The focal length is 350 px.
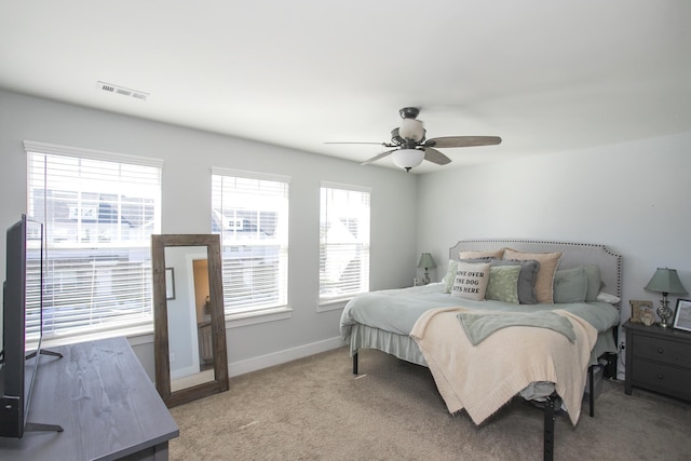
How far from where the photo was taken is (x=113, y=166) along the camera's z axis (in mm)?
2910

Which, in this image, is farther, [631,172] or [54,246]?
[631,172]

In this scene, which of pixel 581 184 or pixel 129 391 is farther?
pixel 581 184

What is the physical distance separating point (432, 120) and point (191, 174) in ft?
7.44

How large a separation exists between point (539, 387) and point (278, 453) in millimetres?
1734

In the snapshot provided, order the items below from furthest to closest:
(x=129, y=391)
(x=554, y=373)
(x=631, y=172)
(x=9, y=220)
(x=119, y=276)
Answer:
(x=631, y=172) > (x=119, y=276) > (x=9, y=220) > (x=554, y=373) > (x=129, y=391)

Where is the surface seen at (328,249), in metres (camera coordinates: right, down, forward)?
(-0.21, 0.25, 4.43)

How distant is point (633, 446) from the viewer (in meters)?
2.40

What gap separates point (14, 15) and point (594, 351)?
421cm

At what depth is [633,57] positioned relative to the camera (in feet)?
6.21

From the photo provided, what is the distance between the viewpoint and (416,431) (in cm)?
255

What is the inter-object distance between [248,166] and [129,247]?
4.47 feet

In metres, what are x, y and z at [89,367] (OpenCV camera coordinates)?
(-1.23, 0.66, 1.67)

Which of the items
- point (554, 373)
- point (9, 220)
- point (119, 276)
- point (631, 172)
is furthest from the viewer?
point (631, 172)

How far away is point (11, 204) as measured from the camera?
247cm

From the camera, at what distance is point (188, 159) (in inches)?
130

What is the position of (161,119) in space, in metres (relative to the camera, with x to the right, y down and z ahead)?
(-1.61, -0.97, 3.04)

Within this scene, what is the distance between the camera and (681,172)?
3266mm

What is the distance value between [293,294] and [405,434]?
2.00 m

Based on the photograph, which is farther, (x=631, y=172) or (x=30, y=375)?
(x=631, y=172)

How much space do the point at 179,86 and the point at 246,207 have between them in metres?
1.52

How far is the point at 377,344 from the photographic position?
331cm

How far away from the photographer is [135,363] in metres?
1.74
